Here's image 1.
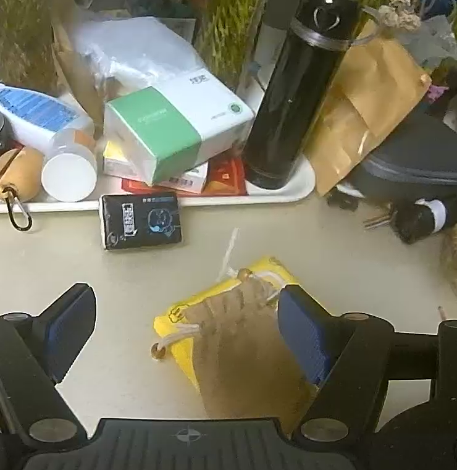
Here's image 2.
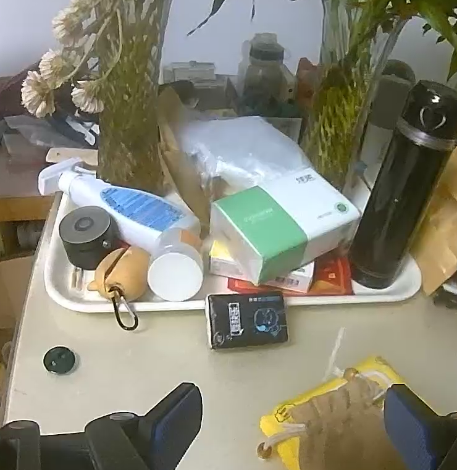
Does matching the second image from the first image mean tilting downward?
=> no
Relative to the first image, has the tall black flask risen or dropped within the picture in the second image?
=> dropped
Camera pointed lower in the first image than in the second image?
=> yes
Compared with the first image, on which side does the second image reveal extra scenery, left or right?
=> left
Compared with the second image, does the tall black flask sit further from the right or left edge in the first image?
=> right
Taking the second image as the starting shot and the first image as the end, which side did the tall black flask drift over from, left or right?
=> right
